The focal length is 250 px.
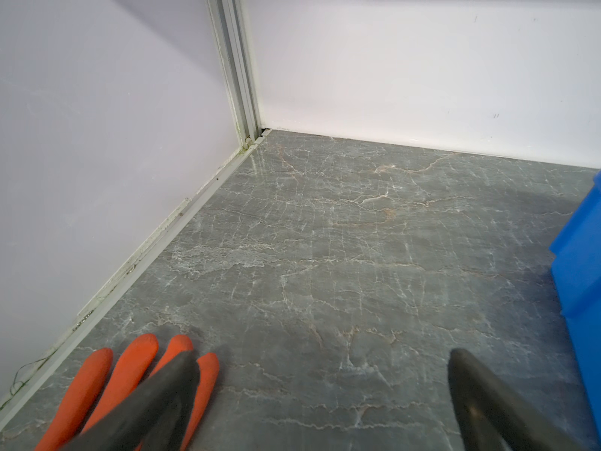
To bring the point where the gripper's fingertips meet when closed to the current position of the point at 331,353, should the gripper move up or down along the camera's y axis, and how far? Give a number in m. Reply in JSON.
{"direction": "down", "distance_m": 0.039}

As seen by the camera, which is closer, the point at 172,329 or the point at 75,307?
the point at 172,329

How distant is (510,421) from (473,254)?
210 mm

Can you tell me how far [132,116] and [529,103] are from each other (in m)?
0.505

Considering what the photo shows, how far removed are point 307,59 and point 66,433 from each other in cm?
45.1

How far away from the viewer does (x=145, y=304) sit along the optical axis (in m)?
0.233

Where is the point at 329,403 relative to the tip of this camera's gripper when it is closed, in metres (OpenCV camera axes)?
(0.014, 0.060, 0.073)

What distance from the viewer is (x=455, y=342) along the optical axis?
0.605ft

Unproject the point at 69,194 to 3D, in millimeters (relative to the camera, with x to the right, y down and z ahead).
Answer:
(-216, -27, 253)

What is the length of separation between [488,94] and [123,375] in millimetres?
490

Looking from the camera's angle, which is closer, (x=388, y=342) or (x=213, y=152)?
(x=388, y=342)

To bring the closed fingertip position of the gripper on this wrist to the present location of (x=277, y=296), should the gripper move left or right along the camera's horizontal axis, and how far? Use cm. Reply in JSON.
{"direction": "left", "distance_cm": 2.6}

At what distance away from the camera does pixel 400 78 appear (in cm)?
36.4

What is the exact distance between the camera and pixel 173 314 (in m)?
0.225

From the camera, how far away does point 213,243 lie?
0.907 feet

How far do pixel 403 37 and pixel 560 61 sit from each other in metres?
0.195

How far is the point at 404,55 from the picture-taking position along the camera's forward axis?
0.346m

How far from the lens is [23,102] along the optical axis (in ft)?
0.704

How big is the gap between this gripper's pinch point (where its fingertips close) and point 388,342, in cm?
11.8

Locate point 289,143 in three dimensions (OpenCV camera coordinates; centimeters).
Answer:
(-1.6, -12.7, 41.7)

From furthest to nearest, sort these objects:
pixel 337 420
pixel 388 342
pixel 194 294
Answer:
pixel 194 294 → pixel 388 342 → pixel 337 420

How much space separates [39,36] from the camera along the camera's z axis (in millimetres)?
215

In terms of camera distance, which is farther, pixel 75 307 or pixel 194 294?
pixel 75 307

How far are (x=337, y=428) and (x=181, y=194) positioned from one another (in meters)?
0.332

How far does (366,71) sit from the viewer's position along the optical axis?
0.375 m

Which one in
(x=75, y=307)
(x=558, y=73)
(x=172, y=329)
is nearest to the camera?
(x=172, y=329)

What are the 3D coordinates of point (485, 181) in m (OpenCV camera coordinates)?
(0.239, -0.053, 0.310)
